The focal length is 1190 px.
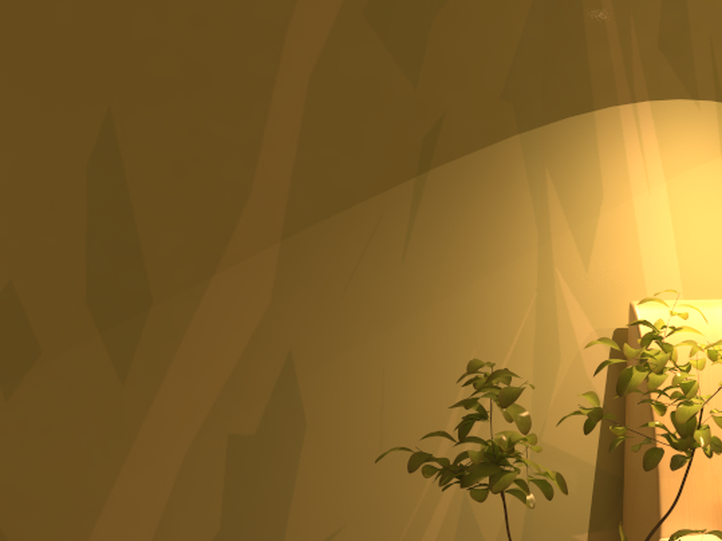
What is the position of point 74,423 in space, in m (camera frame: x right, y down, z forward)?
(-0.57, 0.31, 2.42)

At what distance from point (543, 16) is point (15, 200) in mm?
1196

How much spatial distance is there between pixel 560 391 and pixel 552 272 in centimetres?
28

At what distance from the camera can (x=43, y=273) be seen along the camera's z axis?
7.81ft

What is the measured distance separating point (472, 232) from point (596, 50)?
51 centimetres

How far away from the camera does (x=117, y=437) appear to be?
8.01 ft

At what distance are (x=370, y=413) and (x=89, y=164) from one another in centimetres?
79

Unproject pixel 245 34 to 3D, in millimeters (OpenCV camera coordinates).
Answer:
(-235, -485, 2463)

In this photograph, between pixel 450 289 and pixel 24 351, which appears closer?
pixel 24 351

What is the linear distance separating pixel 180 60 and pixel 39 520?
963mm

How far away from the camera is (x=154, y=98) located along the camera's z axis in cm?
242

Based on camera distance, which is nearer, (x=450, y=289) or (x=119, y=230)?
(x=119, y=230)

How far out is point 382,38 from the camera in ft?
8.35

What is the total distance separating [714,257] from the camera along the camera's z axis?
2812mm

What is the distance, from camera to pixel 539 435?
2.71 m

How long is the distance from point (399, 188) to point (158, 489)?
0.81m

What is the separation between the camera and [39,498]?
2406 mm

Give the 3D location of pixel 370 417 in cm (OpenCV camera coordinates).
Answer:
(2, 32, 259)

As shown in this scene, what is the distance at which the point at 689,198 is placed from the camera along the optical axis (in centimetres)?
278

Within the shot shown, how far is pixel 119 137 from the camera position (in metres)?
2.41
